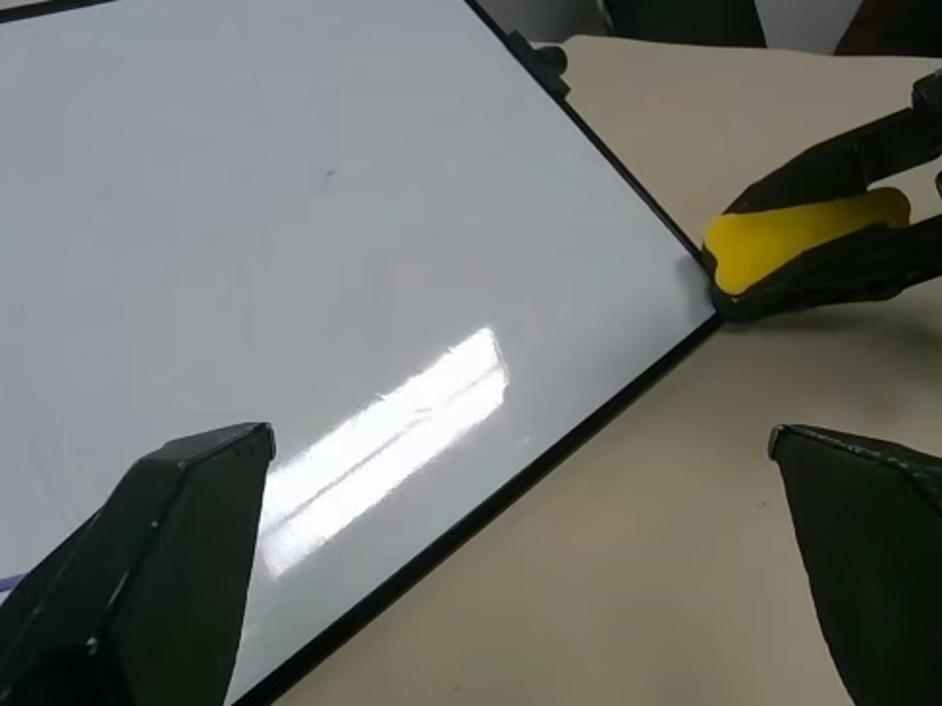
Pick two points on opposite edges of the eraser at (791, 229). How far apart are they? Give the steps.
True size ≈ 6.2 cm
Opposite edges: (714, 262), (893, 187)
Size in the image = √((893 - 714)² + (262 - 187)²) = 194 px
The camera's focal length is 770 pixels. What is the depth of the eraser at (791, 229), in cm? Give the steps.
Depth = focal length · true size / size in the image = 770 · 6.2 / 194 = 24.6 cm
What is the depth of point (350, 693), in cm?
17.3
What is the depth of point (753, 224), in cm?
25.9
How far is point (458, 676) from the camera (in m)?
0.178
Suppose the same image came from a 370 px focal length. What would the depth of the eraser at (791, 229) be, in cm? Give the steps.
Depth = focal length · true size / size in the image = 370 · 6.2 / 194 = 11.8 cm
